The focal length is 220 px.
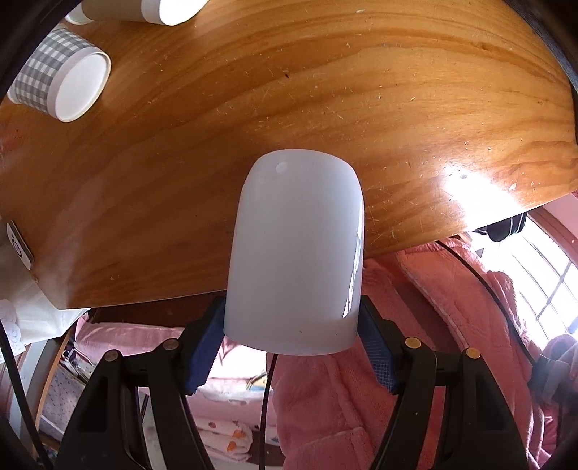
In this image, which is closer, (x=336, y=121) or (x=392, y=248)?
(x=336, y=121)

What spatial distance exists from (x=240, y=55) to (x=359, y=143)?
3.67 inches

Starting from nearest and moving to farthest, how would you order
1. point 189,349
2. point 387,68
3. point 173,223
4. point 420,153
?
point 189,349, point 387,68, point 420,153, point 173,223

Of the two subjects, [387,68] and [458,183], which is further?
[458,183]

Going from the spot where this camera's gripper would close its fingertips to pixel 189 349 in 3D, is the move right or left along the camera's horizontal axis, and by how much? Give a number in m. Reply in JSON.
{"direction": "left", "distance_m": 0.038}

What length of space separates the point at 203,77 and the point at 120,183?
108 millimetres

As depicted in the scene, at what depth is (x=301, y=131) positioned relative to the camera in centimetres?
12.3

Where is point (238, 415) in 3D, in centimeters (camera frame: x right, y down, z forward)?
(-31.4, 106.0, 102.5)

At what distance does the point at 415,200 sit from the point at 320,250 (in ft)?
0.339

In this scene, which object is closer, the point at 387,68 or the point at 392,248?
the point at 387,68

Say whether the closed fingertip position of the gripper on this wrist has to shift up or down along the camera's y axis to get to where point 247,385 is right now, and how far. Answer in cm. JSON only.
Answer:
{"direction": "down", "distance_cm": 66.3}

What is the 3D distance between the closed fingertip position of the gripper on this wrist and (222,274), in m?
0.081

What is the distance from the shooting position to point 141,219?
15.7 centimetres

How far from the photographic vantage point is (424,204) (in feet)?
0.476

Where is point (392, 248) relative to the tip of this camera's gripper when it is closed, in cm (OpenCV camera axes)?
(8.4, -3.0, 3.7)

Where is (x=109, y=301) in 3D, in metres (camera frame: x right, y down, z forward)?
(-0.252, 0.083, 0.225)

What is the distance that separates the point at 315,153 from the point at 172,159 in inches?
3.97

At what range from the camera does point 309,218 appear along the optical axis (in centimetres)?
9.2

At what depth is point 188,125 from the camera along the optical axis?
119mm

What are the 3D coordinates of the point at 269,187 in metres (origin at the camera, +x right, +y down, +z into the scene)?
(-0.009, -0.025, 0.098)

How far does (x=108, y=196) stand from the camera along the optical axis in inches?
5.67

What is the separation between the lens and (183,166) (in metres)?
0.134

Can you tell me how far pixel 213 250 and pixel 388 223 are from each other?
0.139m

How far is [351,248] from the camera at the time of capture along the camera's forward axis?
9.7cm

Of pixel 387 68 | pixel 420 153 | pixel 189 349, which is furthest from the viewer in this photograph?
pixel 420 153

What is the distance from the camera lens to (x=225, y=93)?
109mm

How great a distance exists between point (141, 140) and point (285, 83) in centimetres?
10.7
